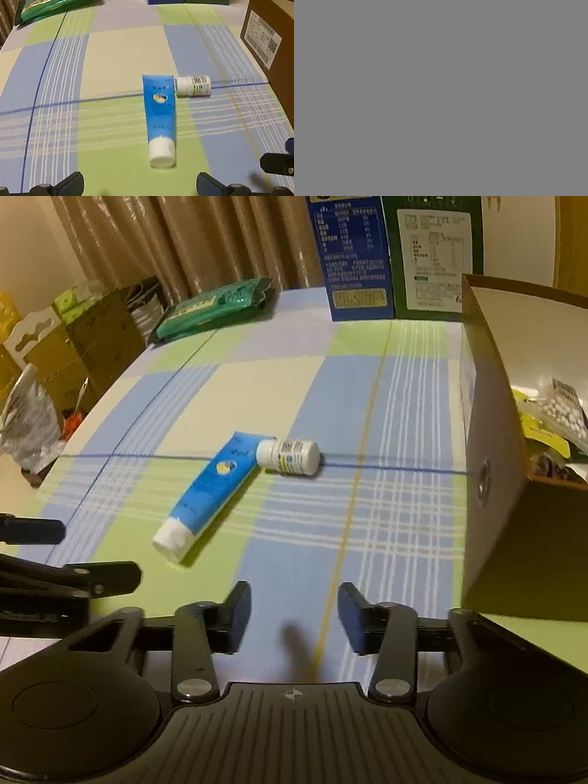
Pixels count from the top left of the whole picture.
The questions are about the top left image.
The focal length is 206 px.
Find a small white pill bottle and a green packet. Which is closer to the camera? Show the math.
Small white pill bottle: at (193, 86), depth ≈ 25.9 cm
Green packet: at (56, 1), depth ≈ 39.2 cm
Comparison: 25.9 < 39.2
Closer to the camera: small white pill bottle
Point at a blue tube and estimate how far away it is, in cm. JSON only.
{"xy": [160, 114], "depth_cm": 22.9}
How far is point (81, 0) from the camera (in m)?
0.412
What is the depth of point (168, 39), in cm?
34.4
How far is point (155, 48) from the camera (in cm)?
32.8
